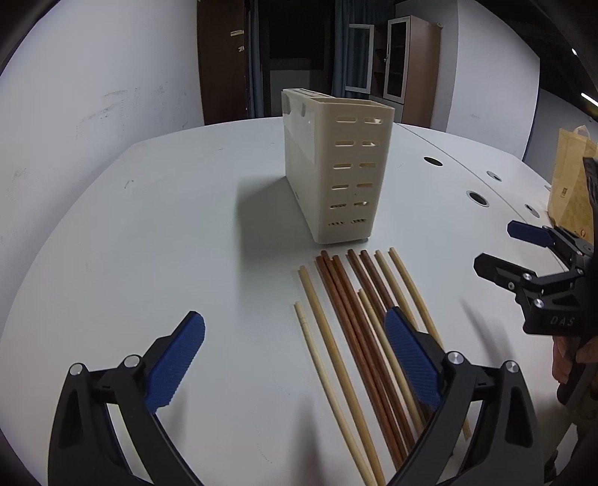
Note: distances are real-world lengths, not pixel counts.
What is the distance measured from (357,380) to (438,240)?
204mm

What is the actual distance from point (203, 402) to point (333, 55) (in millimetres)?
3547

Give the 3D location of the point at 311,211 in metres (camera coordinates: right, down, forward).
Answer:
(0.016, -0.042, 0.244)

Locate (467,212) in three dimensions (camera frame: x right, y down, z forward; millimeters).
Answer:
(287, -64, 303)

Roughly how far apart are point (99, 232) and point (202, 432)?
33.1 centimetres

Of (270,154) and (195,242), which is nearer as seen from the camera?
(195,242)

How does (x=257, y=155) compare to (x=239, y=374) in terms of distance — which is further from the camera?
(x=257, y=155)

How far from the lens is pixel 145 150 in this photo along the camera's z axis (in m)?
0.570

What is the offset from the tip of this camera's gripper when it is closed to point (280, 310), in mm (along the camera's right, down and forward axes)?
(-12, 14, 55)

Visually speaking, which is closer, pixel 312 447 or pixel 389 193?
pixel 312 447

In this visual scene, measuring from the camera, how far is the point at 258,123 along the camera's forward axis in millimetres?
693

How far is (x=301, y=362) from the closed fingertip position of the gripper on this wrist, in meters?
0.051

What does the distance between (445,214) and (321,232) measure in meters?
0.215

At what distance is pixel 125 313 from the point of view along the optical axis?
0.173 meters

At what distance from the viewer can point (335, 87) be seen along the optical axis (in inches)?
99.08

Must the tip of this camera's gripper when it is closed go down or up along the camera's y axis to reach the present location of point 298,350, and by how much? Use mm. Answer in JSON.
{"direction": "down", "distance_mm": 39}

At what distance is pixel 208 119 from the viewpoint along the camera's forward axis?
1945mm

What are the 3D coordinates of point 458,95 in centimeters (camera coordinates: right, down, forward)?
(161.3, -155.2, 144.6)

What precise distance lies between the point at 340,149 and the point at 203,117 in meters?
2.358

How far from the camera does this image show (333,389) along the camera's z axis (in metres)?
0.139

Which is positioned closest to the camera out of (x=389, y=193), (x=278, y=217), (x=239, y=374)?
(x=239, y=374)

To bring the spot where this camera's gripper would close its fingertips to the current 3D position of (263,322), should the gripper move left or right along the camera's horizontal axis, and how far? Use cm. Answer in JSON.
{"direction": "left", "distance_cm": 2.6}

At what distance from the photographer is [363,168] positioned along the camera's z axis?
0.186 meters

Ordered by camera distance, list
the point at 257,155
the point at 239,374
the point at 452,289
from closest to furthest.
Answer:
the point at 239,374 → the point at 452,289 → the point at 257,155

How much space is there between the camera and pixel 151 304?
18.3 centimetres

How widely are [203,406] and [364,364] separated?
12.2cm

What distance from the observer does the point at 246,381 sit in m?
0.141
